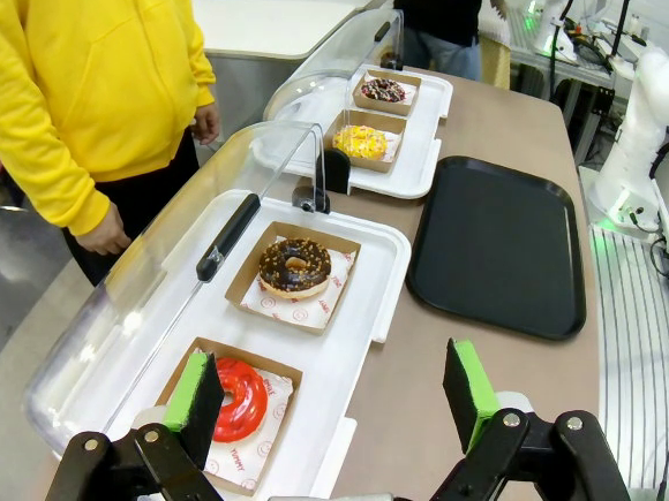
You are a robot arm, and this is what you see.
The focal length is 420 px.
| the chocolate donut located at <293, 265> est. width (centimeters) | 9 |
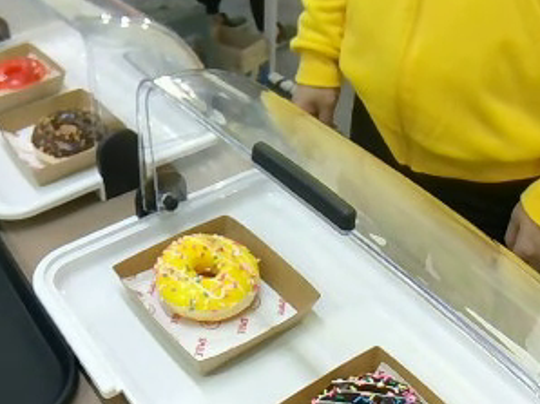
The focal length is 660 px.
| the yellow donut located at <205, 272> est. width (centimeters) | 9 |
